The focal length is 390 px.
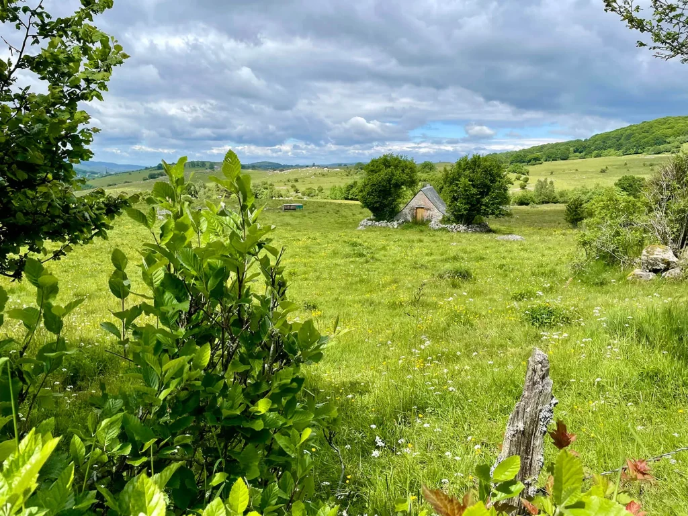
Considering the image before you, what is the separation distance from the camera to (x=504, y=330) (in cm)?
834

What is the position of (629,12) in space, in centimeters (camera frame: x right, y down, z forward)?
(452, -389, 624)

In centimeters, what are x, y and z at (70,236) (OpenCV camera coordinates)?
(-281, -22, 405)

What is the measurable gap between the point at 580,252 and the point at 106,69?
54.7 feet

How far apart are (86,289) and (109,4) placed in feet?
40.0

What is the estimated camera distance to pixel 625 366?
5.51 metres

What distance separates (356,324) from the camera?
988cm

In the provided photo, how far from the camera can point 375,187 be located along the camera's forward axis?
49.7 meters

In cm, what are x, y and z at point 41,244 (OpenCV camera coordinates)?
(-293, -13, 382)

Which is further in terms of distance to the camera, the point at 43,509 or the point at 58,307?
the point at 58,307

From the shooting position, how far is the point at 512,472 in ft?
3.98

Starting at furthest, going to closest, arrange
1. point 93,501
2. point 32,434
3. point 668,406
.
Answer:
point 668,406 → point 93,501 → point 32,434

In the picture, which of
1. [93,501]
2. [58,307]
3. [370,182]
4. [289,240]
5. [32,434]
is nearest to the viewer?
[32,434]

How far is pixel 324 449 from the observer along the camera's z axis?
14.2 ft

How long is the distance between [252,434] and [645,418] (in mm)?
4839

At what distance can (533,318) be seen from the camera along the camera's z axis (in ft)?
28.7

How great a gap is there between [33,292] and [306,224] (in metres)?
35.0

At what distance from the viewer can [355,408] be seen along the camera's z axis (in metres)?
5.10

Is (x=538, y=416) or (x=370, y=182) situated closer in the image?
(x=538, y=416)

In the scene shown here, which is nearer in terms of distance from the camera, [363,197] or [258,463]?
[258,463]

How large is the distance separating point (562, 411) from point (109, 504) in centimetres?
488

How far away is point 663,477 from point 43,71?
22.0 feet

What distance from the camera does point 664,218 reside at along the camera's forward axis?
14.4 m
